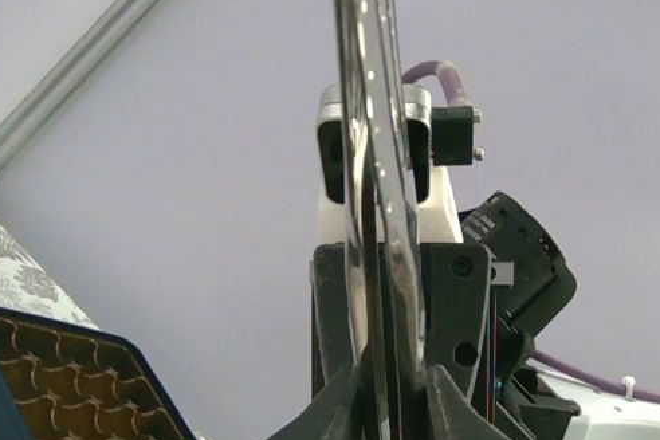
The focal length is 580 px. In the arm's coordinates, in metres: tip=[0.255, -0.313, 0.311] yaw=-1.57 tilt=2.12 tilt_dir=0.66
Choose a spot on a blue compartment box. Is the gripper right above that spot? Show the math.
Blue compartment box: at (54, 407)
Spot straight below the gripper: below the picture
Offset right in the picture ≈ -0.140 m
Offset up in the picture ≈ 0.303 m
Picture right, in the arm's axes = (cos(yaw), sin(yaw)) = (cos(-1.57), sin(-1.57)) = (0.001, -1.000)
Picture up, in the arm's axes = (-sin(yaw), cos(yaw)) = (1.000, 0.001)
Move = offset right · picture right + offset up · picture up = -0.140 · (0.001, -1.000) + 0.303 · (1.000, 0.001) = (0.303, 0.140) m
Target = tip + move = (0.255, -0.313) + (0.303, 0.140) = (0.558, -0.173) m
Distance to move = √(0.303² + 0.140²) = 0.334 m
Lined up (within 0.02 m)? 0.334 ≥ 0.02, so no
